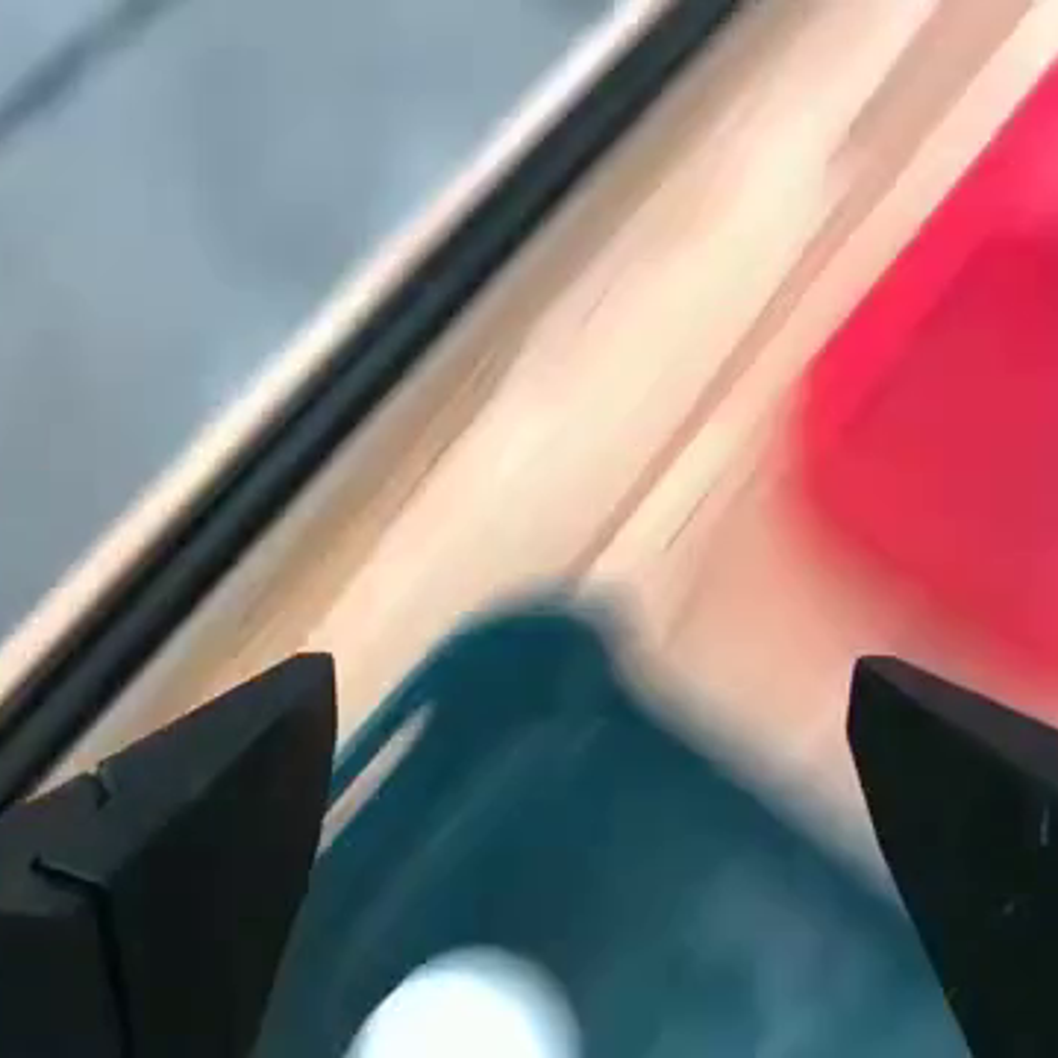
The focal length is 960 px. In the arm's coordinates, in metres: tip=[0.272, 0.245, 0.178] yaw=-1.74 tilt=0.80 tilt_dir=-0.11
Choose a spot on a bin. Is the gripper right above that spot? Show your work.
Bin: at (580, 853)
Spot straight below the gripper: (609, 879)
Error right in the image ≈ -0.007 m
Error up in the image ≈ 0.008 m
Image right, in the arm's axes = (cos(yaw), sin(yaw)) = (cos(-1.74), sin(-1.74)) = (-0.168, -0.986)
Image up, in the arm's axes = (-sin(yaw), cos(yaw)) = (0.986, -0.168)
Move = error right × image right + error up × image up = -0.007 × (-0.168, -0.986) + 0.008 × (0.986, -0.168) = (0.009, 0.006) m
Target = tip + move = (0.272, 0.245) + (0.009, 0.006) = (0.281, 0.251) m
Distance to move = √(0.009² + 0.006²) = 0.011 m
Lined up (within 0.02 m)? 0.011 < 0.02, so yes
